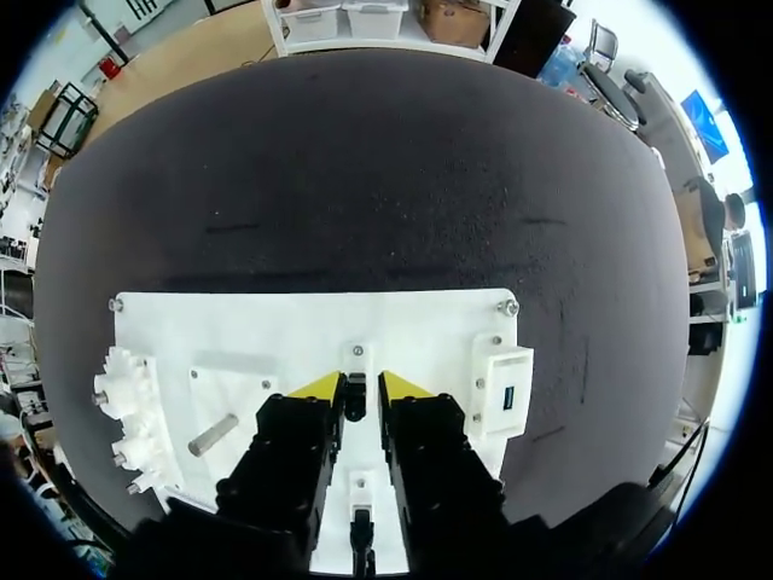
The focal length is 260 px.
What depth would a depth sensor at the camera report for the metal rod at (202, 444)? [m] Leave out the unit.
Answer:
0.080
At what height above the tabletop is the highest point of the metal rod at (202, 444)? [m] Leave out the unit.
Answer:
0.056
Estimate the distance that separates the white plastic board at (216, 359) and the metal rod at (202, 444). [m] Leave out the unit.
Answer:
0.056
